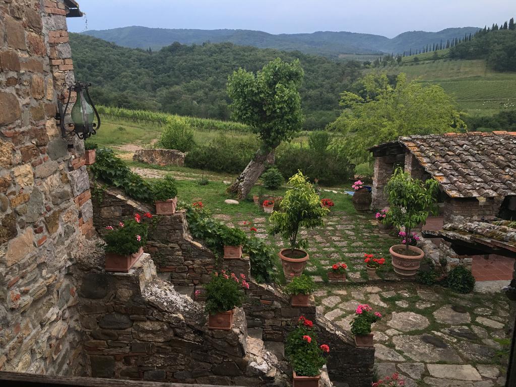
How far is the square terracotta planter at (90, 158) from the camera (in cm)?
468.0
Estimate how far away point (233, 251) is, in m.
5.836
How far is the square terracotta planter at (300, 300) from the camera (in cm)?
561.7
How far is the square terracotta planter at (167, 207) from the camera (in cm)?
561.7
